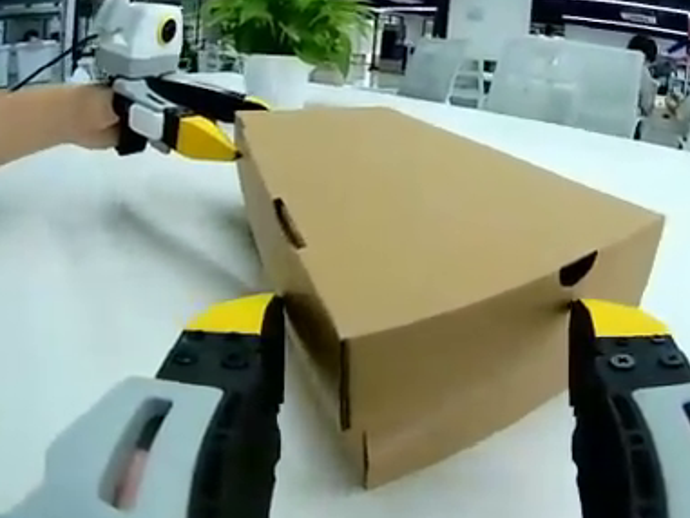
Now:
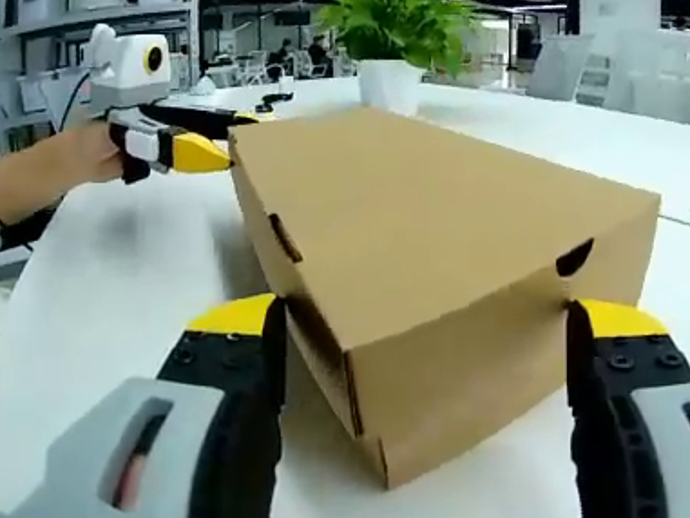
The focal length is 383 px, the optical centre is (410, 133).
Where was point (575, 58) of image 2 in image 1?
[446, 61]
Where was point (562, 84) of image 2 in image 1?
[431, 85]
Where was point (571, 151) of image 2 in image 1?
hidden
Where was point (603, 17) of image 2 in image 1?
[472, 21]
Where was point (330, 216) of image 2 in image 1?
[378, 235]
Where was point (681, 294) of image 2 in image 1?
hidden
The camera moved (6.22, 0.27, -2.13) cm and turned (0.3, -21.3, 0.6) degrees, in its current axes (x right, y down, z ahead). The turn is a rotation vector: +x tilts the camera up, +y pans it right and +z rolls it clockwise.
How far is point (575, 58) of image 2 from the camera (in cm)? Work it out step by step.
In image 1: (446, 61)
Lens distortion: too large to triangulate
Depth: about 170.4 cm
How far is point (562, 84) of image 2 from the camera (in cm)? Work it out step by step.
In image 1: (431, 85)
Lens distortion: too large to triangulate
Depth: about 173.7 cm
